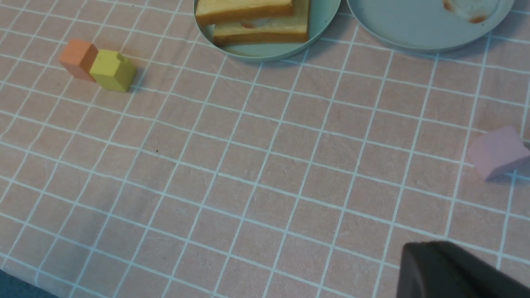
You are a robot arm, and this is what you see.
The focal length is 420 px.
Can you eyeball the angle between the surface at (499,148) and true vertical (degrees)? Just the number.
90
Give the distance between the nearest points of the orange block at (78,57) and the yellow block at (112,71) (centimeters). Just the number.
1.5
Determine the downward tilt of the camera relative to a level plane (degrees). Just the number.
62
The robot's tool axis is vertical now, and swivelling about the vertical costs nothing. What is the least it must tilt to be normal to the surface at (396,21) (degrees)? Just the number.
3
